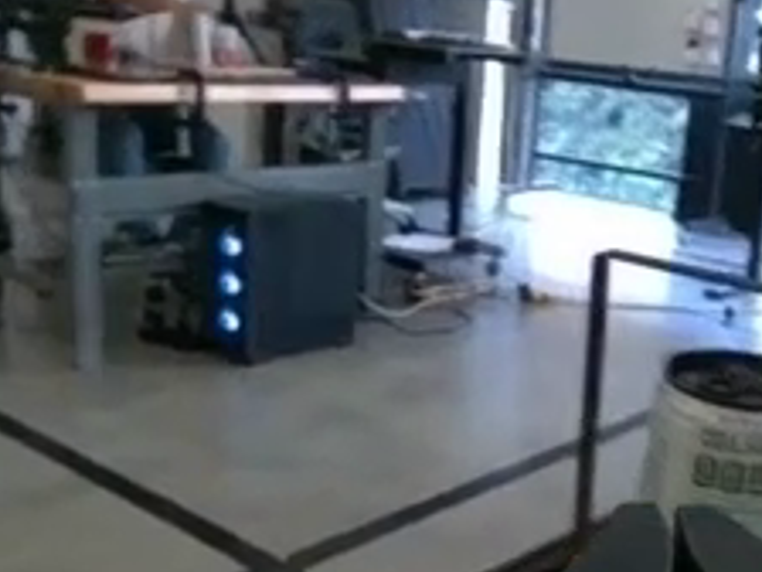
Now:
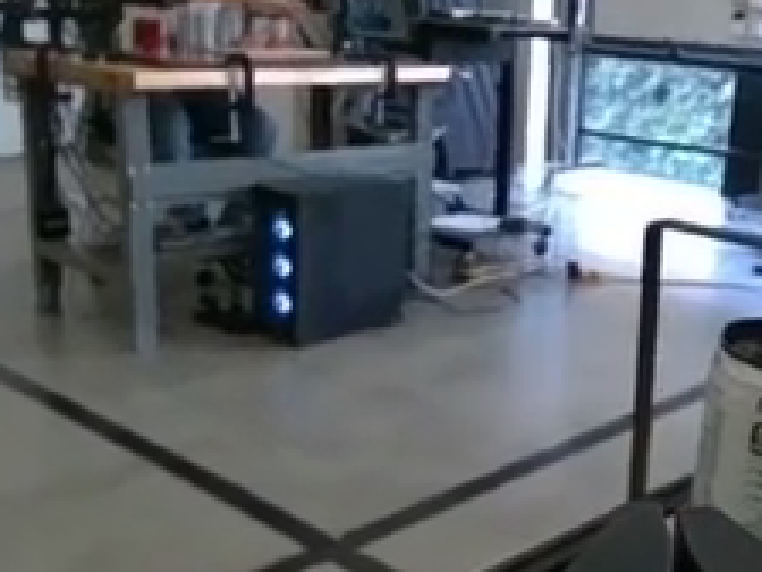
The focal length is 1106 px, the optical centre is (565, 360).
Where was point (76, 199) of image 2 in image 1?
[20, 212]
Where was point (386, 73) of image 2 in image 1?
[339, 92]
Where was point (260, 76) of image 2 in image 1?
[211, 92]
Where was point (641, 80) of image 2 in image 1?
[595, 104]
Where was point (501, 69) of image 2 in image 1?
[456, 91]
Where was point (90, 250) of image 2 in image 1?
[33, 264]
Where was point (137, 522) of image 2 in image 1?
[76, 542]
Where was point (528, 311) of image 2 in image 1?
[481, 332]
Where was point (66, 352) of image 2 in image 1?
[7, 367]
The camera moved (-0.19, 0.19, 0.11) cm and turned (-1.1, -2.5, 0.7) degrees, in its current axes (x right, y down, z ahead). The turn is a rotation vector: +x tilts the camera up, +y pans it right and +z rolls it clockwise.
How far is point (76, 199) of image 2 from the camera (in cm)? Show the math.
Match in image 1: (20, 212)
Lens distortion: small
With the camera's turn undone = (20, 212) rotated by (1.1, 2.5, -0.7) degrees = (76, 200)
Shift in y = 200 - 199 = 1 px, too small to triangulate
Estimated depth ≈ 357.7 cm
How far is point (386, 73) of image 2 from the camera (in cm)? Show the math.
Match in image 1: (339, 92)
Lens distortion: small
With the camera's turn undone = (339, 92) rotated by (1.1, 2.5, -0.7) degrees = (385, 74)
Shift in x = 385 - 386 = -1 px, too small to triangulate
Estimated depth ≈ 370.4 cm
